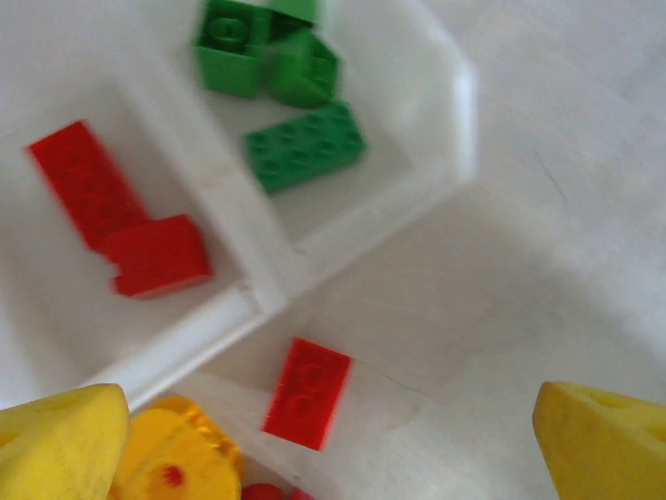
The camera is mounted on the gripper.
Q: In the gripper's camera frame: up or down to point at the yellow brick near [173, 458]?
A: down
Q: what's the side-to-side gap from the fingers to the red brick near [307, 390]
In m, please.
A: left by 0.010 meters
Q: Please report the left/right offset of the yellow brick near [173, 458] from the gripper. In m, please.
A: left by 0.070 meters
Q: Teleop check — nudging the hand 0.03 meters forward, would it still be short of the yellow brick near [173, 458]? (yes/no)
A: yes
Q: What is the depth gap between the gripper fingertips and the red brick near [307, 390], along the approach direction only (m)?
A: about 0.085 meters
